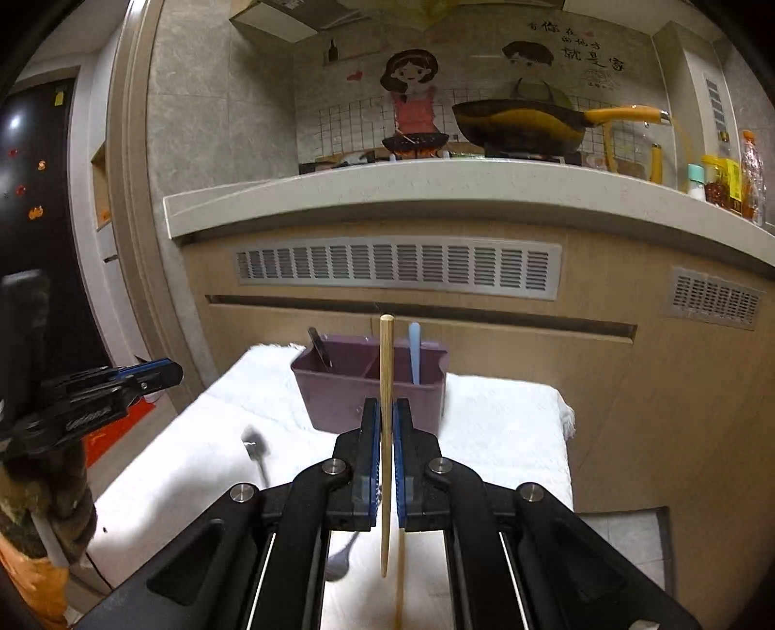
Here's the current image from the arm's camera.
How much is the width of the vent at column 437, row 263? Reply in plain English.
Best guess: 79 mm.
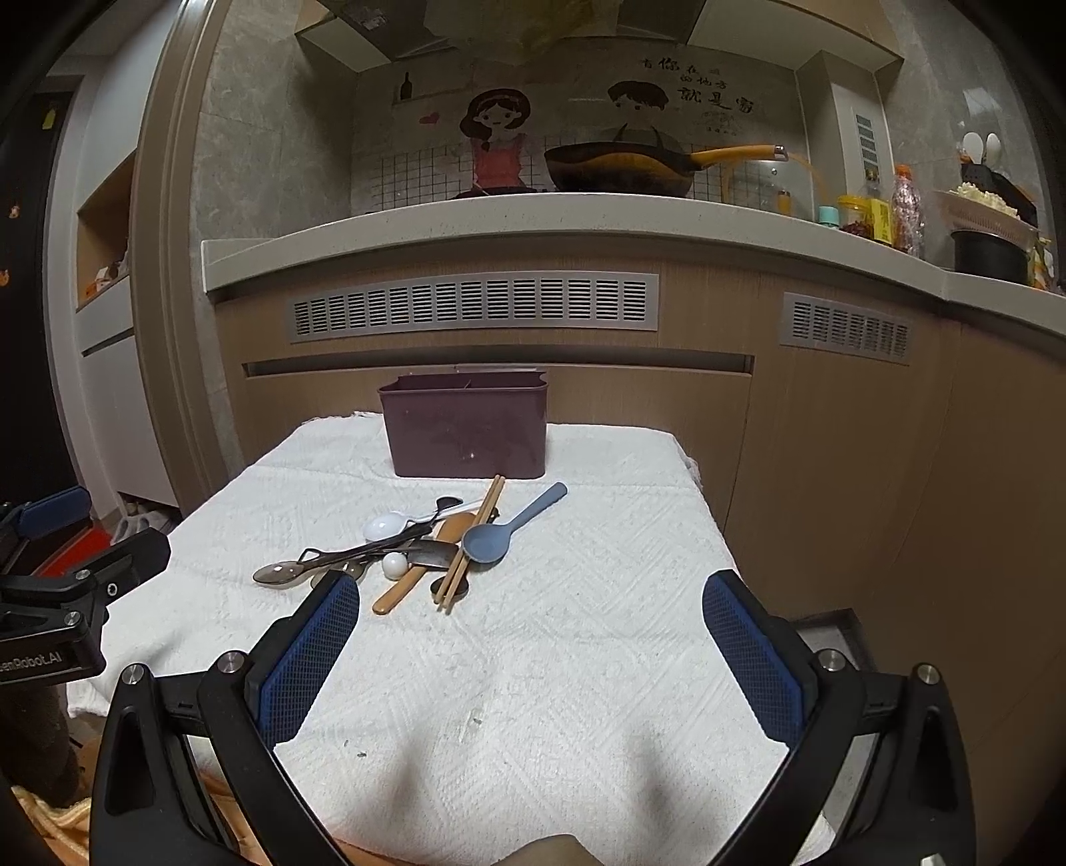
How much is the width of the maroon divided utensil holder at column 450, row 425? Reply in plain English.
Best guess: 180 mm.
